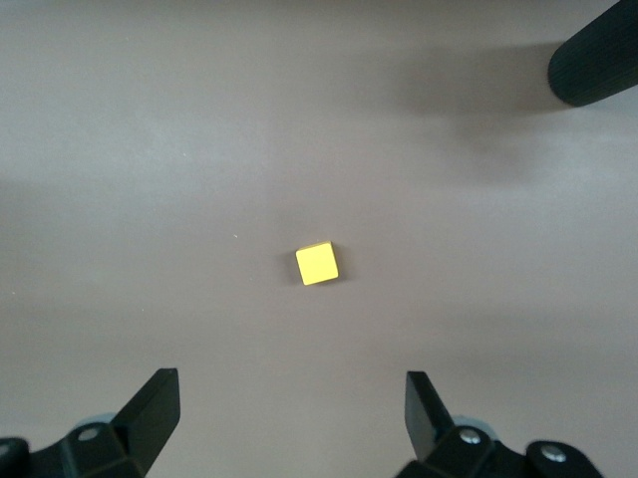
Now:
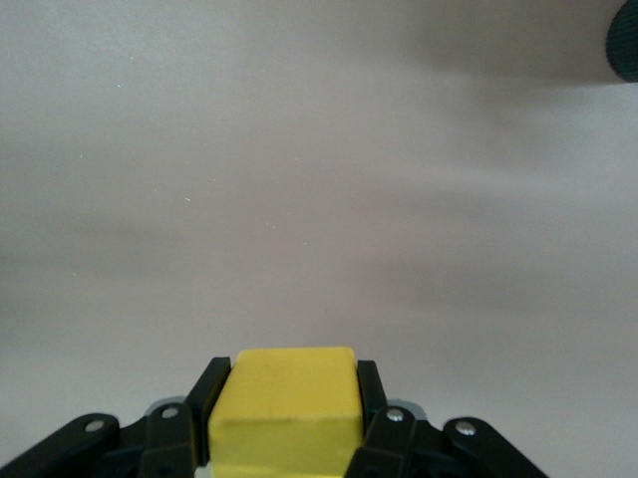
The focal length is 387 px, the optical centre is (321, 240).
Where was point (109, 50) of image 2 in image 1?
[179, 132]
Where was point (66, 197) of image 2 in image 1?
[141, 245]
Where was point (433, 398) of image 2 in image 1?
[474, 412]
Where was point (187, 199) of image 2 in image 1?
[236, 237]
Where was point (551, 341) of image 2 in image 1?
[577, 340]
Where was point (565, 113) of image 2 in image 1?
[532, 135]
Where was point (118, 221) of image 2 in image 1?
[181, 261]
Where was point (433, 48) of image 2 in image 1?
[415, 101]
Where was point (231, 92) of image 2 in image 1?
[267, 150]
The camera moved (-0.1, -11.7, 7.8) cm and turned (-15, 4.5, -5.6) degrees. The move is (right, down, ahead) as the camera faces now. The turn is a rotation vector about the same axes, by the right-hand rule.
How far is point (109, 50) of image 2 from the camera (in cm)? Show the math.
In image 1: (179, 132)
Lens distortion: small
Without the rotation = (179, 132) rotated by (15, -4.5, 5.6) degrees = (141, -13)
Shift in y = -13 - 50 = -63 px
Pixels from centre = -13 - 240 = -253 px
Depth = (focal length * move down - pixels from centre * move ahead) / shift = (387 * (-11.7) - (-253) * 7.8) / (-63) = (-4527.9 - (-1973.4)) / (-63) = -2554.5 / (-63) = 40.5 cm
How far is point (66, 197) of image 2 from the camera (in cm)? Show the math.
In image 1: (141, 245)
Lens distortion: small
Without the rotation = (141, 245) rotated by (15, -4.5, 5.6) degrees = (100, 119)
Shift in y = 119 - 197 = -78 px
Pixels from centre = 119 - 240 = -121 px
Depth = (focal length * move down - pixels from centre * move ahead) / shift = (387 * (-11.7) - (-121) * 7.8) / (-78) = (-4527.9 - (-943.8)) / (-78) = -3584.1 / (-78) = 45.9 cm
